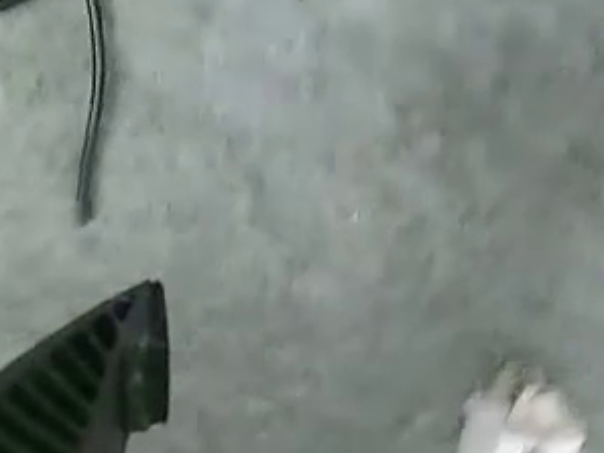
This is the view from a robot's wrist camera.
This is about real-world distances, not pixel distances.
How far is the spot at <192, 116> from the spot at <155, 413>? Tell me briefly. Answer: Around 15.4 cm, point to point.
Tell me if the spot at <489, 45> is beyond 48 cm from the camera. Answer: Nope
Work out how far the spot at <155, 413> is from the camera's viewpoint. Tell me briefly. Answer: Roughly 11.6 cm.
Quick one: the spot at <72, 1> nearer the lens than the spot at <13, 449>? Answer: Nope
What's the length of the vector from the spot at <316, 267> to the spot at <489, 45>? Tell me briefly. Answer: roughly 8.5 cm
